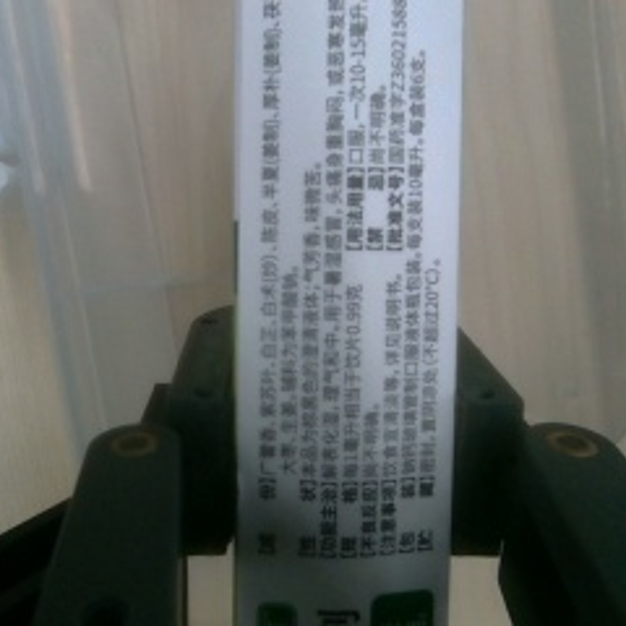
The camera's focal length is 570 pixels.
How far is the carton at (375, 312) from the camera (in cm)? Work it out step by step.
Actual size: about 2.8 cm
Edge pixels: (233, 311), (457, 314)
Size in the image = sqrt((457 - 233)^2 + (314 - 311)^2) = 224 px
Depth = focal length * actual size / size in the image = 570 * 2.8 / 224 = 7.1 cm
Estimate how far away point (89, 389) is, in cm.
21.9
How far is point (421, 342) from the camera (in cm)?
7.1
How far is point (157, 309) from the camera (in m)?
0.216
